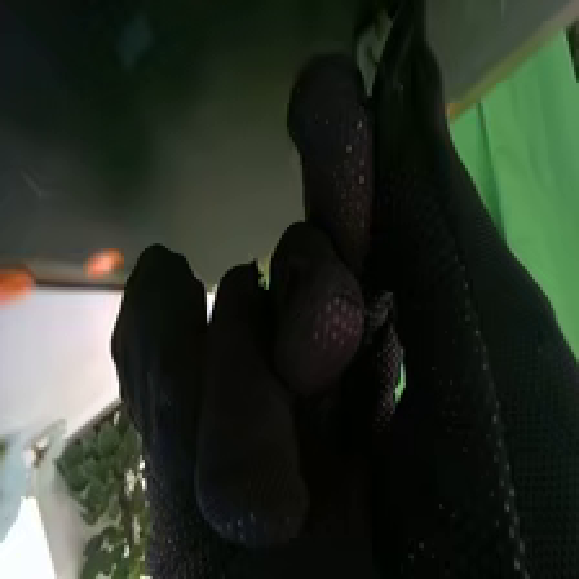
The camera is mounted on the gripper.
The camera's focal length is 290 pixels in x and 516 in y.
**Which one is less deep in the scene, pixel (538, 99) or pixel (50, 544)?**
pixel (538, 99)

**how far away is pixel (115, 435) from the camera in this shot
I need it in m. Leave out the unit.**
2.57

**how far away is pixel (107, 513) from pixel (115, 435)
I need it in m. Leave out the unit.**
0.38

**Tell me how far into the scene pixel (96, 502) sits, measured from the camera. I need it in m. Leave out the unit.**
2.49

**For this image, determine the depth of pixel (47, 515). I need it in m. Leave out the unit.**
2.33

